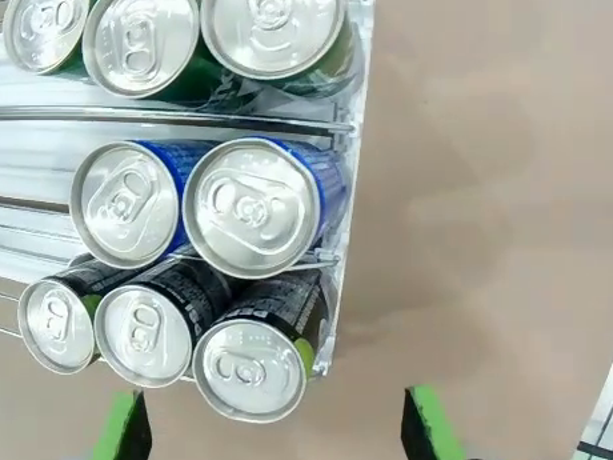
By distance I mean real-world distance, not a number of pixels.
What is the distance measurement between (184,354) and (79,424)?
26.5 centimetres

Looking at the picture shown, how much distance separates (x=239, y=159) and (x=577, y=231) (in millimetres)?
240

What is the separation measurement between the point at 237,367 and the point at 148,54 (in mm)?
137

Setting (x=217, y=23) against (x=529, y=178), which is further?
(x=529, y=178)

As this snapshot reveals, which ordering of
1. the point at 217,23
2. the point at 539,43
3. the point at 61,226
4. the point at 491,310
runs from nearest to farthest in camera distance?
the point at 217,23 < the point at 539,43 < the point at 491,310 < the point at 61,226

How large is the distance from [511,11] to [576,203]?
5.21 inches

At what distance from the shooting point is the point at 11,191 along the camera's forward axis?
0.348 meters

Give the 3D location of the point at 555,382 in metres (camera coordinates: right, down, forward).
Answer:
(0.185, 0.109, 0.308)

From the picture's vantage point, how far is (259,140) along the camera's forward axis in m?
0.167

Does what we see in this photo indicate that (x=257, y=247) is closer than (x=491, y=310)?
Yes

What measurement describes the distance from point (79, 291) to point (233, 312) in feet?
0.269

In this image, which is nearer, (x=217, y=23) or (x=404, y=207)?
(x=217, y=23)

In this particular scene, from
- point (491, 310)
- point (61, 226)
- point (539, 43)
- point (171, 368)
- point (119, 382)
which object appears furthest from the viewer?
point (119, 382)

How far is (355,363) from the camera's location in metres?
0.330

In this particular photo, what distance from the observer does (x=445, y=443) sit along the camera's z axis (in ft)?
0.358

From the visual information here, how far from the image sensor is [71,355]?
22.4 centimetres

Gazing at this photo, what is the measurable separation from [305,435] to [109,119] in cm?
28.0

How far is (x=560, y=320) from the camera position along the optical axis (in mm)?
300

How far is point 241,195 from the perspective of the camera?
17.2cm

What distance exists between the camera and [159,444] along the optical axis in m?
0.373

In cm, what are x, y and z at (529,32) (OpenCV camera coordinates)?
(14.6, -12.8, 27.1)

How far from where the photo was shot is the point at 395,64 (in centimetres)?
28.9

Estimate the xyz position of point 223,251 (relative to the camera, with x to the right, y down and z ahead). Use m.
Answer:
(-0.031, 0.008, 0.178)
